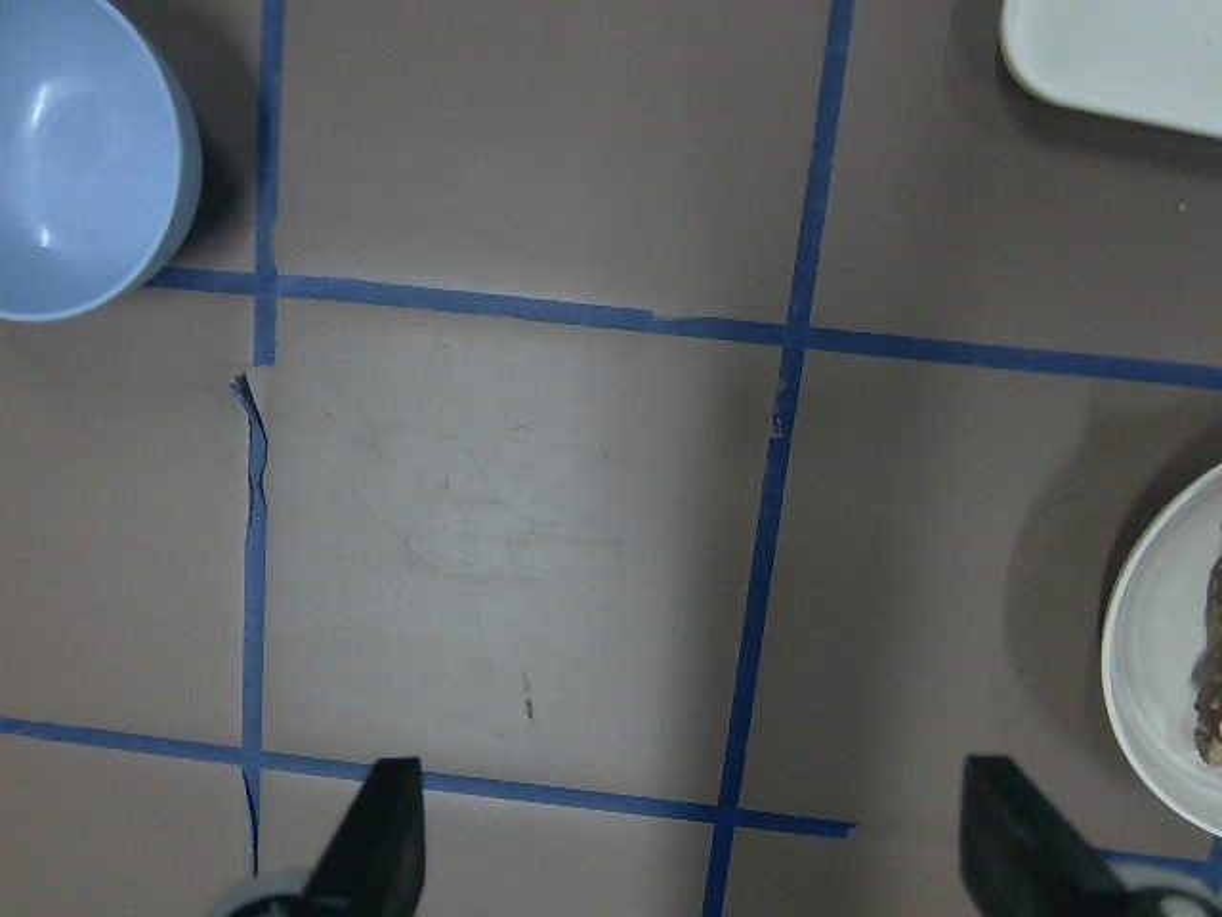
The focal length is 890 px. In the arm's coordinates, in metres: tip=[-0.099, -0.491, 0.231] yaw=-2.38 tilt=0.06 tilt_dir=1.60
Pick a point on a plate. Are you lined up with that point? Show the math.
Plate: pixel (1156, 610)
Going straight down, the gripper lands at: (669, 497)
Offset right in the image ≈ 0.220 m
Offset up in the image ≈ -0.053 m
Image right, in the arm's axes = (cos(yaw), sin(yaw)) = (cos(-2.38), sin(-2.38)) = (-0.724, -0.690)
Image up, in the arm's axes = (-sin(yaw), cos(yaw)) = (0.690, -0.724)
Move = offset right × image right + offset up × image up = 0.220 × (-0.724, -0.690) + (-0.053) × (0.690, -0.724) = (-0.196, -0.113) m
New position = tip + move = (-0.099, -0.491) + (-0.196, -0.113) = (-0.295, -0.604) m
Length of the move = √((-0.196)² + (-0.113)²) = 0.226 m
Lined up (within 0.02 m)? 0.226 ≥ 0.02, so no
